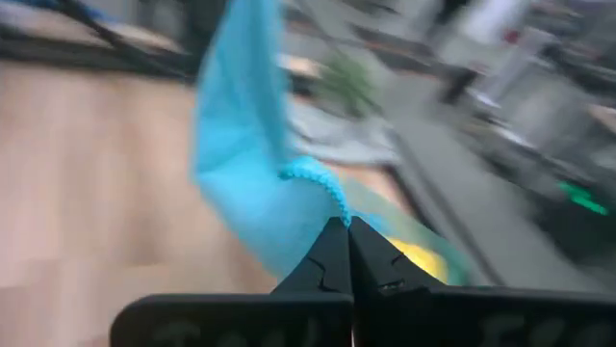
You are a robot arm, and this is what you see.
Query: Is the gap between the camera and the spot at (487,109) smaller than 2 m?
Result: no
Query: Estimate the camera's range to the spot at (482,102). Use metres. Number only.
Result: 3.55
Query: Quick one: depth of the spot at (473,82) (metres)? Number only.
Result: 3.55
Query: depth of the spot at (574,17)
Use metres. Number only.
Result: 2.75
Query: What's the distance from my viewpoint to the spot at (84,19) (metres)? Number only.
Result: 0.52
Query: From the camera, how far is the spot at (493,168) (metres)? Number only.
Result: 3.00
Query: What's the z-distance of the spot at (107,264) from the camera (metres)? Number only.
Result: 0.38
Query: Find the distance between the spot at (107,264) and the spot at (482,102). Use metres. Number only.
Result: 3.99
